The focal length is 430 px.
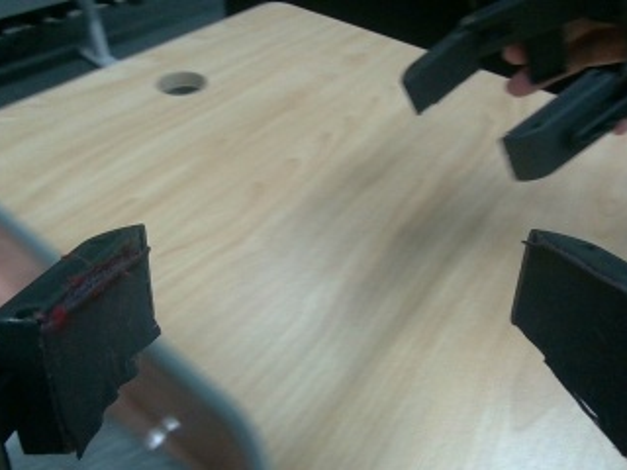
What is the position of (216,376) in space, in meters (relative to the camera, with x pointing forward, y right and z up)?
(0.222, -0.051, -0.075)

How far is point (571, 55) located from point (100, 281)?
0.245m

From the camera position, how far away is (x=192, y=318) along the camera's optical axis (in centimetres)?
24.5

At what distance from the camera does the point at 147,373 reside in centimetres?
15.6

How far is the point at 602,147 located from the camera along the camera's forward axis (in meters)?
0.399

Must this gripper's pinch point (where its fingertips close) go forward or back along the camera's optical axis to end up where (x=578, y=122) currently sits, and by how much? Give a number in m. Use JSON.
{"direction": "forward", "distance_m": 0.038}

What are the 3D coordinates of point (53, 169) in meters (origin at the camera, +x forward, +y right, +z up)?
(0.324, -0.206, 0.052)

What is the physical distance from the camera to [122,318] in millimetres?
78

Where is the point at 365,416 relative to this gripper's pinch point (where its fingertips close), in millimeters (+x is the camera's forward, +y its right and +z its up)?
(102, 21, -85)

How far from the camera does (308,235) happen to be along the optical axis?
296 mm

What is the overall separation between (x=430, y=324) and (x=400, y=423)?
0.064 meters

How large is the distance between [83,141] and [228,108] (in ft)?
0.434

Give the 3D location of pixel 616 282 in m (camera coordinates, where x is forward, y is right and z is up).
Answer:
(0.070, 0.048, -0.008)

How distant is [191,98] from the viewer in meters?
0.409

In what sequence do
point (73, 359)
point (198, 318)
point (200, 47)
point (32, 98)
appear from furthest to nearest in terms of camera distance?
1. point (200, 47)
2. point (32, 98)
3. point (198, 318)
4. point (73, 359)

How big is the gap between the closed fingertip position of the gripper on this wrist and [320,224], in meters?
0.193

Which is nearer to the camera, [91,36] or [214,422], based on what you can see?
[214,422]

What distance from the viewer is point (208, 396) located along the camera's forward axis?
126 mm

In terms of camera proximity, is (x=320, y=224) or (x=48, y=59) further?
(x=48, y=59)

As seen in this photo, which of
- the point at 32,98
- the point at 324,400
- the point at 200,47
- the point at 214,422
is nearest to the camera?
the point at 214,422

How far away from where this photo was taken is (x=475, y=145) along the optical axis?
0.387 m

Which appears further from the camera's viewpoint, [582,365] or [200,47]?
[200,47]

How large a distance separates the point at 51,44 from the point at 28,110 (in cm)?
159.5

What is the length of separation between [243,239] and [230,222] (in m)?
0.019

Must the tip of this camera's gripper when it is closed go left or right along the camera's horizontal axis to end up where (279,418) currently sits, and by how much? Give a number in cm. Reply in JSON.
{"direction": "left", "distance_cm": 2.2}

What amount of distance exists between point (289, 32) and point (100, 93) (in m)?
0.248

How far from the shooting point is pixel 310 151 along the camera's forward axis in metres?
0.363
